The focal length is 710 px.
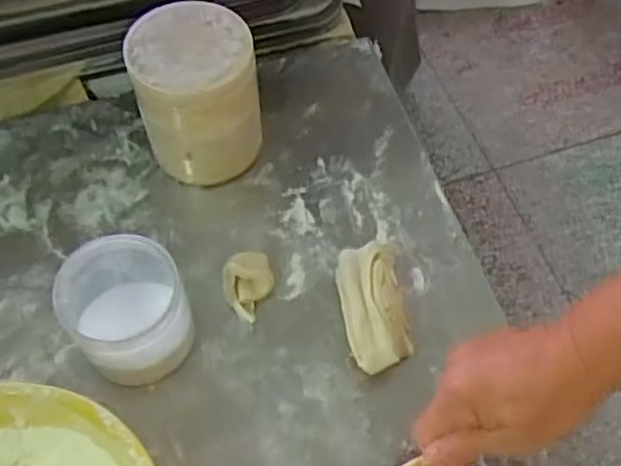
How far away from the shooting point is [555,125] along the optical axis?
1.650 meters

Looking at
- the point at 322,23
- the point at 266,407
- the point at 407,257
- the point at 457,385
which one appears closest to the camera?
the point at 457,385

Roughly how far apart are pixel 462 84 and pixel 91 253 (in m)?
1.368

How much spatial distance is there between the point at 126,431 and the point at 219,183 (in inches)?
10.13

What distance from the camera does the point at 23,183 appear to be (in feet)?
2.086

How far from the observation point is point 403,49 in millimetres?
1542

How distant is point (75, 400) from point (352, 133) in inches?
13.96

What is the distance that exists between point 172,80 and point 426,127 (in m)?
1.197

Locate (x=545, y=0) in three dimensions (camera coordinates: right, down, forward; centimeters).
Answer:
(61.9, -61.2, 186.2)

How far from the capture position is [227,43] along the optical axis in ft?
1.789

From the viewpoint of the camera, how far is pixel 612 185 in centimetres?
155.7

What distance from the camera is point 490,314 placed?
572 millimetres

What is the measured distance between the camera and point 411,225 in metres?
0.604

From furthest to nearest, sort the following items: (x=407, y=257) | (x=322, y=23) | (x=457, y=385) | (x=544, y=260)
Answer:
(x=544, y=260)
(x=322, y=23)
(x=407, y=257)
(x=457, y=385)

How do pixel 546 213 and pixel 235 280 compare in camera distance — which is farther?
pixel 546 213

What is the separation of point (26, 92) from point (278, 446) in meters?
0.434

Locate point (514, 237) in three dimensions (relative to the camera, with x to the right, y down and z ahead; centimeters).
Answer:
(43.3, 0.9, 149.6)

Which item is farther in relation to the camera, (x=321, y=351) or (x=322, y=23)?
(x=322, y=23)

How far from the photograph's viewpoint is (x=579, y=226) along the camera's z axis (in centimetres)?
151.1

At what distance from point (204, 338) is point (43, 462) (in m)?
0.142

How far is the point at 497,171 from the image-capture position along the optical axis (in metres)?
1.595

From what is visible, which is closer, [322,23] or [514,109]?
[322,23]

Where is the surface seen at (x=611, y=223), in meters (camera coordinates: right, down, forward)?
(0.644, -0.020, 1.504)
